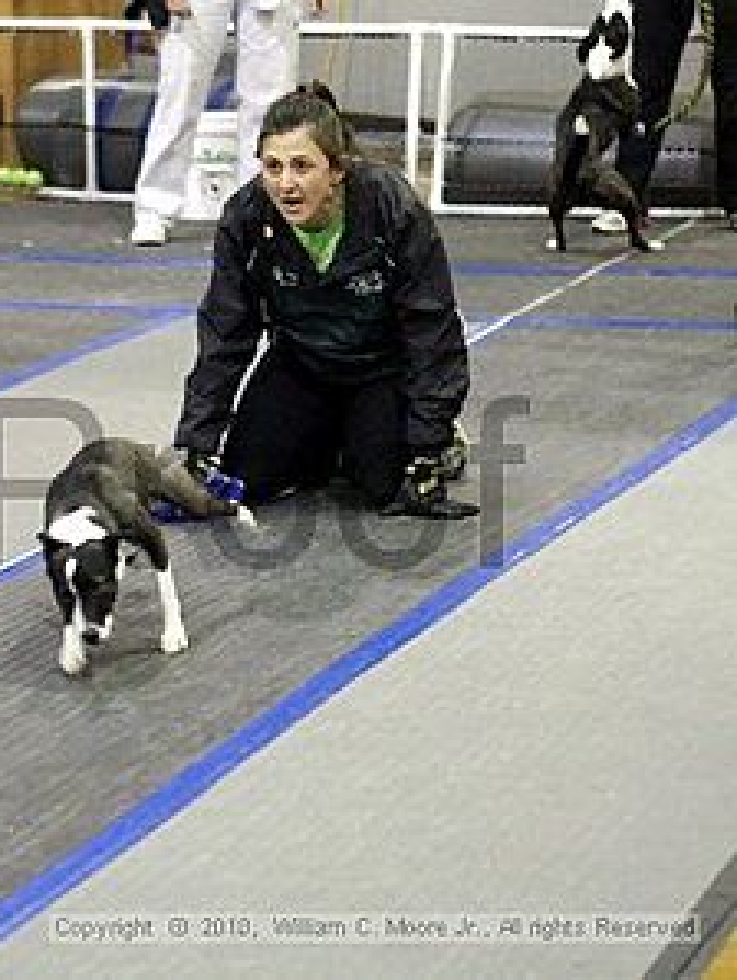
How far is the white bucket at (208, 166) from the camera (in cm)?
1810.1
